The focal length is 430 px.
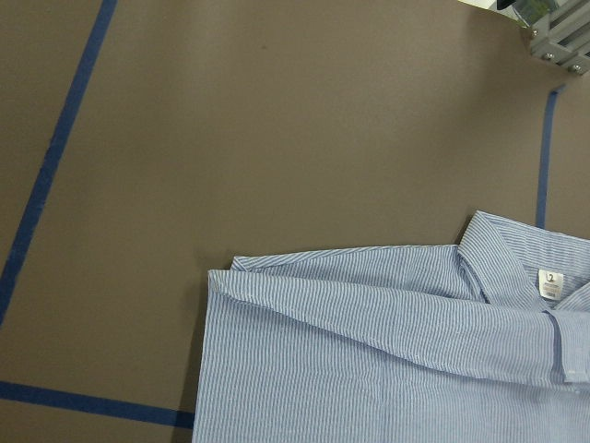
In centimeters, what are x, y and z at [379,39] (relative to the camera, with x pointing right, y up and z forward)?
(7.4, 16.2, 37.6)

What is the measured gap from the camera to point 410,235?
0.35 m

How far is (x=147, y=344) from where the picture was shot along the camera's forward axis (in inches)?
11.23

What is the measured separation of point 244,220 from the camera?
1.038 ft

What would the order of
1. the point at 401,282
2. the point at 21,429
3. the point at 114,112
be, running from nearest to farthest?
the point at 21,429
the point at 114,112
the point at 401,282

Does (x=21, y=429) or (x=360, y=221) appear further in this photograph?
(x=360, y=221)

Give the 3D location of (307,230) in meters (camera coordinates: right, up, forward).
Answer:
(0.009, -0.005, 0.328)

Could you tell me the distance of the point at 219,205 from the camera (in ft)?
1.03

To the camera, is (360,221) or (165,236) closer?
(165,236)

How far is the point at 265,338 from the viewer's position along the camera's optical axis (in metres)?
0.31

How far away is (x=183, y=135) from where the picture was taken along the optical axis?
0.32 metres

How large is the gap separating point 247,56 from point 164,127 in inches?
3.52

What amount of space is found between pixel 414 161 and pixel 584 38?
0.642 ft

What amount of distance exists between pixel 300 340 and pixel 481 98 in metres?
0.27

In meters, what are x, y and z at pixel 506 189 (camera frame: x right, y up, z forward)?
(0.188, 0.031, 0.383)

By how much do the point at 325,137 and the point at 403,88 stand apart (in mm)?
89

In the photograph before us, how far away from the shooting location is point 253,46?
0.34 meters

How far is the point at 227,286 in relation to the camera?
0.962 feet

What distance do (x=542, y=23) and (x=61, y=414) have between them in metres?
0.51

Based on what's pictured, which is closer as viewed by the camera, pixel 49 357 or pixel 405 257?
pixel 49 357

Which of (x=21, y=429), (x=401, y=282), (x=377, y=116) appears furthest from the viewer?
(x=377, y=116)

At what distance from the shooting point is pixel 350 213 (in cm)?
34.0

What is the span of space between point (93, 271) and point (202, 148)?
0.11 m
